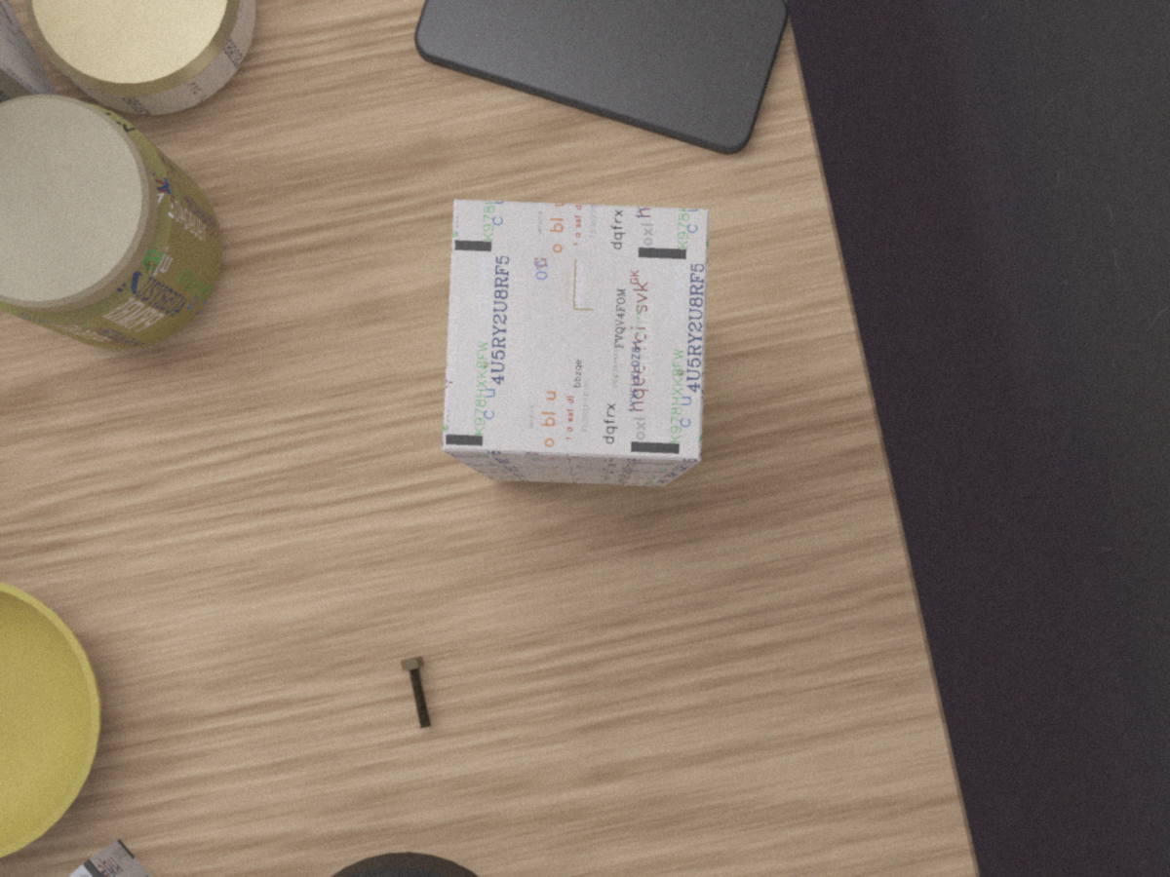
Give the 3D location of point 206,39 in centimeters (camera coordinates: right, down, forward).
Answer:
(-14.7, -15.5, 59.0)

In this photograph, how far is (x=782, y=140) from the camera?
623 millimetres

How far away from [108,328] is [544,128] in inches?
7.56

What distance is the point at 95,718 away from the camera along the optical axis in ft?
1.894

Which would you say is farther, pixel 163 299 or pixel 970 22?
pixel 970 22

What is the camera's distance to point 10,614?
0.600 metres

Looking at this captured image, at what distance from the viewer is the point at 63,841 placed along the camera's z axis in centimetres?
60.5

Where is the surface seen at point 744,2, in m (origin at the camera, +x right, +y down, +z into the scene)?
(0.065, -0.178, 0.618)

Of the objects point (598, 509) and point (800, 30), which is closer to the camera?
point (598, 509)

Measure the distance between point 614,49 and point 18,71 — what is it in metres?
0.231

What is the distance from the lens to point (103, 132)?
1.716 ft

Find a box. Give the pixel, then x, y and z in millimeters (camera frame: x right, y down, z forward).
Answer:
[576, 341], at (-2, -26, 411)

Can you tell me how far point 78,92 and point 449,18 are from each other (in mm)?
156

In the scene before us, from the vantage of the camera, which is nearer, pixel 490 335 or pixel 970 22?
pixel 490 335

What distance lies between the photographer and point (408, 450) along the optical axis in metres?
0.615

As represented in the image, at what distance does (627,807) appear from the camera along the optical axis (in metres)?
0.606

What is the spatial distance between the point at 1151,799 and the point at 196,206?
0.452 metres

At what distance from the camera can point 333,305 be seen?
619mm
